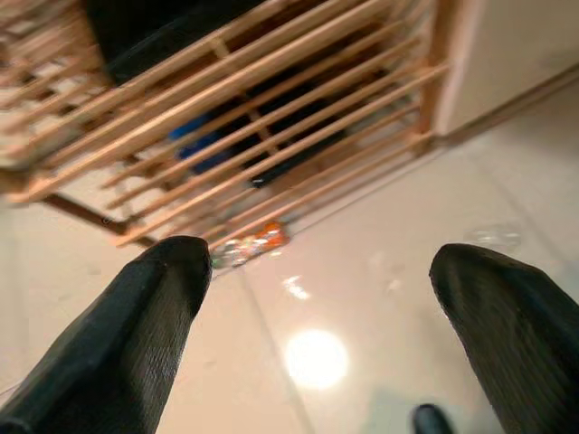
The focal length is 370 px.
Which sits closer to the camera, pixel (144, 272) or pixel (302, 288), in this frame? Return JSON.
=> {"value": "pixel (144, 272)"}
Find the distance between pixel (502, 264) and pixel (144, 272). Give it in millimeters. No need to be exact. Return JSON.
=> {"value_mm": 73}
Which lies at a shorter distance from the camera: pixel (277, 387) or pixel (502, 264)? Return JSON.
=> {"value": "pixel (502, 264)"}
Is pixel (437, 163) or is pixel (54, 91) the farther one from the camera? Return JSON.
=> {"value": "pixel (437, 163)"}
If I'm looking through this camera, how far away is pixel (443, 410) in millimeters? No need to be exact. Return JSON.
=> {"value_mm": 643}
